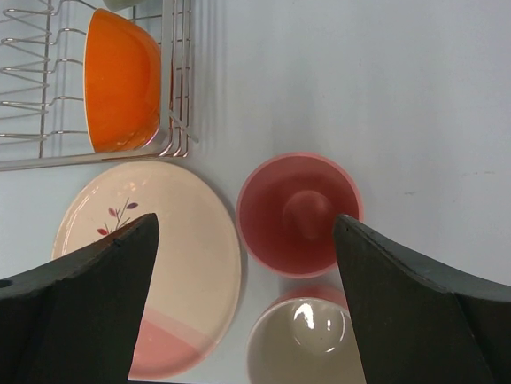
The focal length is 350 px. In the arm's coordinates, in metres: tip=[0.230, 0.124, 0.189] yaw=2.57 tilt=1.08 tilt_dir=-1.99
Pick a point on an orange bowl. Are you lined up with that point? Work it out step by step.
Orange bowl: at (122, 55)
Spot straight below the gripper: (300, 232)
Error right in the image ≈ -0.096 m
Error up in the image ≈ 0.116 m
Image right, in the arm's axes = (cos(yaw), sin(yaw)) = (cos(2.57), sin(2.57)) = (-0.841, 0.541)
Image up, in the arm's axes = (-sin(yaw), cos(yaw)) = (-0.541, -0.841)
Move = error right × image right + error up × image up = -0.096 × (-0.841, 0.541) + 0.116 × (-0.541, -0.841) = (0.018, -0.149) m
Goal = tip + move = (0.230, 0.124) + (0.018, -0.149) = (0.248, -0.025) m
Length of the move = √(0.018² + (-0.149)²) = 0.150 m
Lined up (within 0.02 m)? 0.150 ≥ 0.02, so no
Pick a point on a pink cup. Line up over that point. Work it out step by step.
Pink cup: at (291, 199)
Spot straight below the gripper: (300, 232)
Error right in the image ≈ -0.006 m
Error up in the image ≈ 0.030 m
Image right, in the arm's axes = (cos(yaw), sin(yaw)) = (cos(2.57), sin(2.57)) = (-0.841, 0.541)
Image up, in the arm's axes = (-sin(yaw), cos(yaw)) = (-0.541, -0.841)
Move = error right × image right + error up × image up = -0.006 × (-0.841, 0.541) + 0.030 × (-0.541, -0.841) = (-0.011, -0.028) m
Goal = tip + move = (0.230, 0.124) + (-0.011, -0.028) = (0.219, 0.096) m
Length of the move = √((-0.011)² + (-0.028)²) = 0.030 m
Already lined up (within 0.02 m)? 0.030 ≥ 0.02, so no
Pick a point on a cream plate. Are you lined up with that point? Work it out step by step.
Cream plate: at (193, 296)
Spot straight below the gripper: (300, 232)
Error right in the image ≈ -0.103 m
Error up in the image ≈ -0.058 m
Image right, in the arm's axes = (cos(yaw), sin(yaw)) = (cos(2.57), sin(2.57)) = (-0.841, 0.541)
Image up, in the arm's axes = (-sin(yaw), cos(yaw)) = (-0.541, -0.841)
Move = error right × image right + error up × image up = -0.103 × (-0.841, 0.541) + (-0.058) × (-0.541, -0.841) = (0.118, -0.007) m
Goal = tip + move = (0.230, 0.124) + (0.118, -0.007) = (0.348, 0.117) m
Length of the move = √(0.118² + (-0.007)²) = 0.118 m
Lined up (within 0.02 m)? 0.118 ≥ 0.02, so no
